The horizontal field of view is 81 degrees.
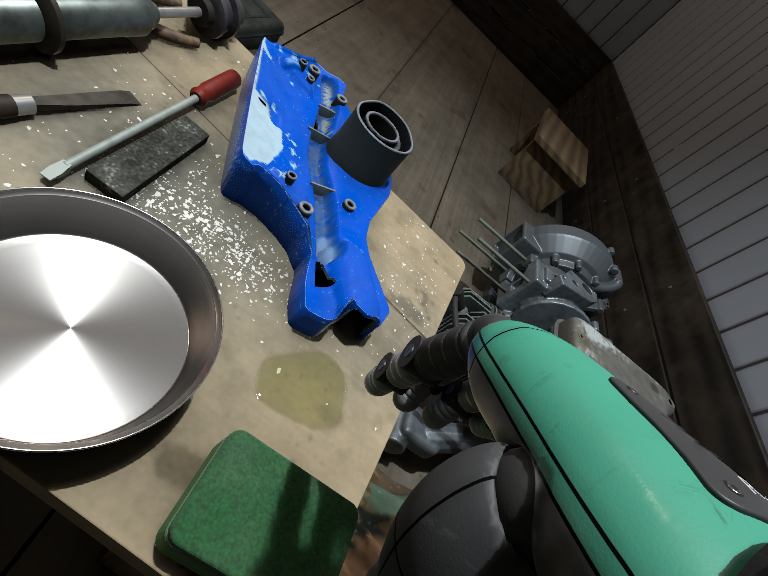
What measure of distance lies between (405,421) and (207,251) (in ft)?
1.329

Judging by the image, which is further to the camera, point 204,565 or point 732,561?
point 204,565

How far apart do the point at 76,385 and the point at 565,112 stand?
264.7 cm

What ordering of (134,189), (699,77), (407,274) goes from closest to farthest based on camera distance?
(134,189) → (407,274) → (699,77)

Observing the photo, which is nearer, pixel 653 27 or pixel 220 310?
pixel 220 310

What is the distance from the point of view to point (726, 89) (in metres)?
1.393

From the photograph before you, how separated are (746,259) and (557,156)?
24.25 inches

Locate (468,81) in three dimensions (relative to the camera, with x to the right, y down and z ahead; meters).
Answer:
(0.349, -0.852, 1.855)

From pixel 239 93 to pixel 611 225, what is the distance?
1.270 m

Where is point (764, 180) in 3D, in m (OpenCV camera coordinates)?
(0.886, -0.250, 1.047)

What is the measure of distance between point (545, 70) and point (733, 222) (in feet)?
5.734

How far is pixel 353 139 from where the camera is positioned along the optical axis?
1.418 feet

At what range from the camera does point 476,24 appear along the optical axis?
7.877 feet

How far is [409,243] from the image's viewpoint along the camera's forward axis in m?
0.513

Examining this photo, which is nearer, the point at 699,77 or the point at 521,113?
the point at 699,77

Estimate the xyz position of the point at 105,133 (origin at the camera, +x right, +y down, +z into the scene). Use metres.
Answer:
(-0.214, -0.118, 0.345)

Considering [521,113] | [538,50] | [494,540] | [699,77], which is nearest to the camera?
[494,540]

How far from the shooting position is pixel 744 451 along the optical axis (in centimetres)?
71.3

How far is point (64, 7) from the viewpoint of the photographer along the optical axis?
331 millimetres

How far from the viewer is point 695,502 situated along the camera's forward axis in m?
0.070

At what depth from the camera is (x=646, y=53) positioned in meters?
2.075

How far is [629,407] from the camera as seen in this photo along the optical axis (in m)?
0.093
